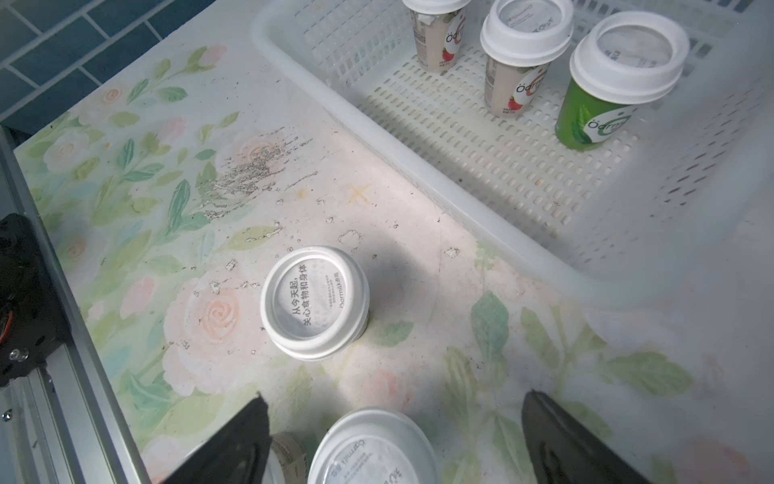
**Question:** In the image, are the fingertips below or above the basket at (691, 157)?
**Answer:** below

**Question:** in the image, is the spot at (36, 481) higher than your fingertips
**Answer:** no

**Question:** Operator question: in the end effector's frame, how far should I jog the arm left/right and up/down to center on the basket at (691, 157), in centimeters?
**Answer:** right 20.8 / up 5.8

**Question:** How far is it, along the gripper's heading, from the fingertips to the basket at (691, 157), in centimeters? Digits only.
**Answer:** 13.5

